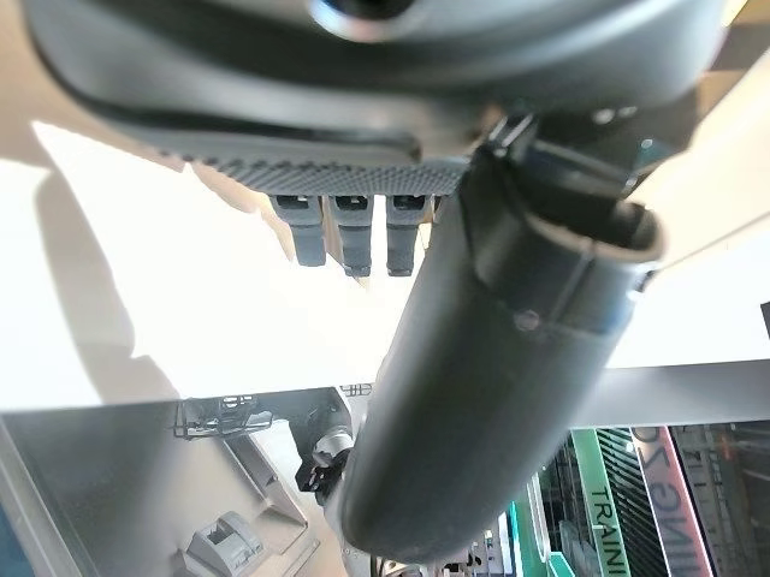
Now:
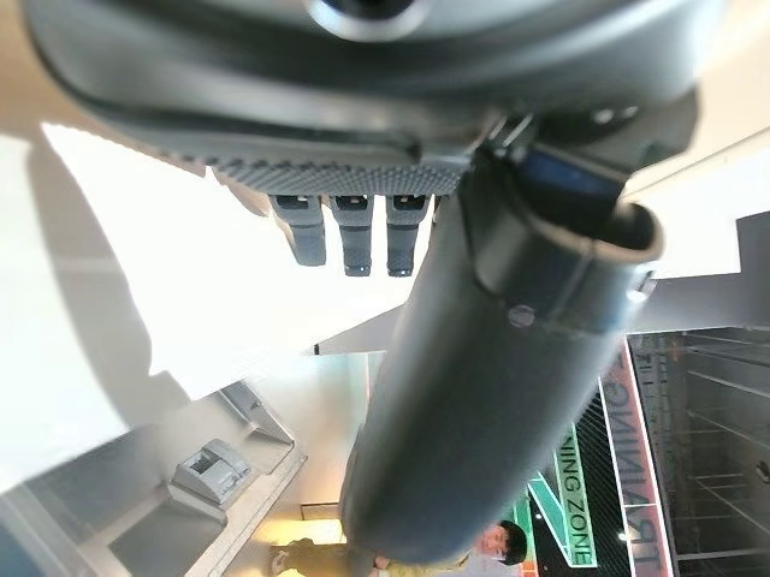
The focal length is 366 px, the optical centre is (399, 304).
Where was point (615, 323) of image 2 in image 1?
on the gripper
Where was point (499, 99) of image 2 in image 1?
on the gripper
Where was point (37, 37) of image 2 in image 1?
on the gripper
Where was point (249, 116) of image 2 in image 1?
on the gripper
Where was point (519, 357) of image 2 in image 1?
on the gripper
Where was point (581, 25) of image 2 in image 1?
on the gripper
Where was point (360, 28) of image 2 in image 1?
on the gripper
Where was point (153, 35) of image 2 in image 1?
on the gripper
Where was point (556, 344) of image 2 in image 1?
on the gripper
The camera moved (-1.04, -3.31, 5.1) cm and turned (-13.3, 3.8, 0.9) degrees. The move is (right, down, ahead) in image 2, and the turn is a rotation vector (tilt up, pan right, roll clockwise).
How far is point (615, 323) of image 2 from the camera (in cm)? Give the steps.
Same point in image 1: it moves with the camera, so can't triangulate
Depth ≈ 5.7 cm
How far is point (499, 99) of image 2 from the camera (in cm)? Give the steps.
Same point in image 1: it moves with the camera, so can't triangulate
Depth ≈ 4.8 cm
